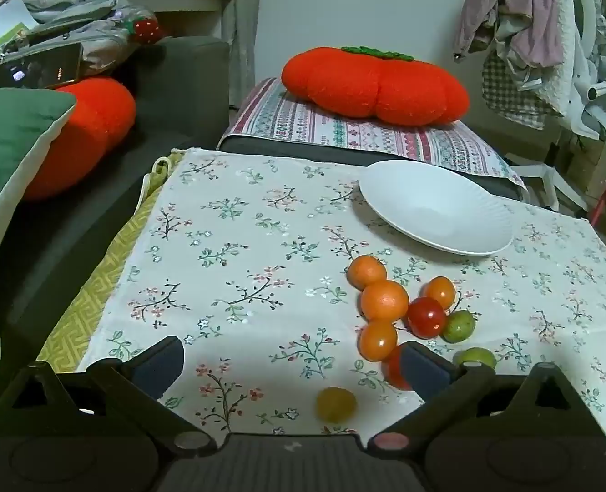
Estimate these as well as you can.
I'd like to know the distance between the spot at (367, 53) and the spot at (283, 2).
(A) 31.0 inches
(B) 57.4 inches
(B) 57.4 inches
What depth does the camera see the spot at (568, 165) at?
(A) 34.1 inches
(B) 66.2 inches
(B) 66.2 inches
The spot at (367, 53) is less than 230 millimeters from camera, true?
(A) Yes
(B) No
(B) No
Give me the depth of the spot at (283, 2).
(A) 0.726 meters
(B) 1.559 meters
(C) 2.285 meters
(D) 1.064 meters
(B) 1.559 meters
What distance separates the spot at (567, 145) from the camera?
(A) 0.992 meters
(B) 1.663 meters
(B) 1.663 meters
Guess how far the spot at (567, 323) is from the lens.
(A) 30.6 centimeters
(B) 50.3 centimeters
(A) 30.6 centimeters
